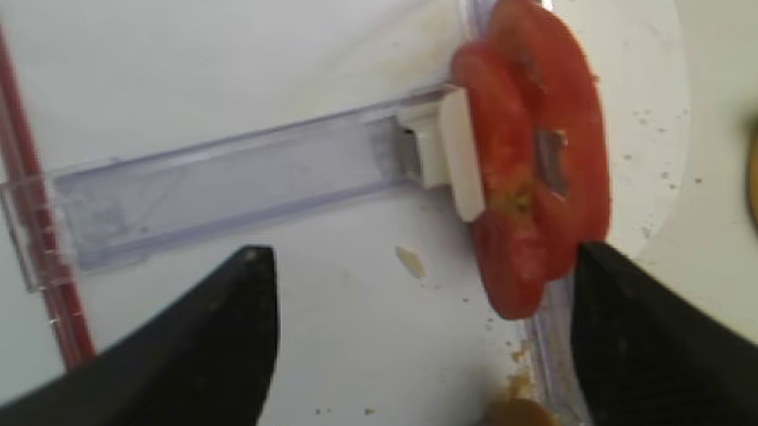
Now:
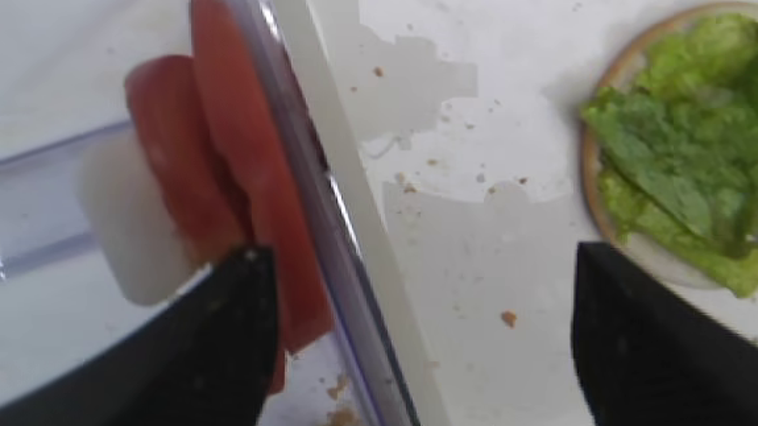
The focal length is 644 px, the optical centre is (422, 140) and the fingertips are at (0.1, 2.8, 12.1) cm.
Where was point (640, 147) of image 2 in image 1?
out of view
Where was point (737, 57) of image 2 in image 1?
out of view
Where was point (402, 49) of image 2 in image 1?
[618, 62]
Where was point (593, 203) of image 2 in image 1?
out of view
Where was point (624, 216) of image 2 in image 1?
out of view
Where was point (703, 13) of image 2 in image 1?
out of view
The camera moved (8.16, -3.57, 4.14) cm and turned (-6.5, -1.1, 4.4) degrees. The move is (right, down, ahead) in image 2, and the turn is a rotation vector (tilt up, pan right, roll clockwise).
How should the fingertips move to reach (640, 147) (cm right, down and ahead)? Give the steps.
Match in image 1: out of view, so can't triangulate
Depth ≈ 19.6 cm
Right of the camera = (x - centre x) · depth / focal length = (640 - 422) · 19.6 / 644 = 6.6 cm
Down from the camera = (y - centre y) · depth / focal length = (147 - 140) · 19.6 / 644 = 0.2 cm
Offset = (right, down, depth) - fingertips = (6.6, 0.2, 19.6) - (0.1, 2.8, 12.1) = (6.5, -2.6, 7.5) cm
Would the fingertips close on that exact spot? no
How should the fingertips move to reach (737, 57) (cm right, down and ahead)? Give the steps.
Match in image 1: out of view, so can't triangulate
Depth ≈ 19.2 cm
Right of the camera = (x - centre x) · depth / focal length = (737 - 422) · 19.2 / 644 = 9.4 cm
Down from the camera = (y - centre y) · depth / focal length = (57 - 140) · 19.2 / 644 = -2.5 cm
Offset = (right, down, depth) - fingertips = (9.4, -2.5, 19.2) - (0.1, 2.8, 12.1) = (9.3, -5.3, 7.1) cm
Would the fingertips close on that exact spot? no
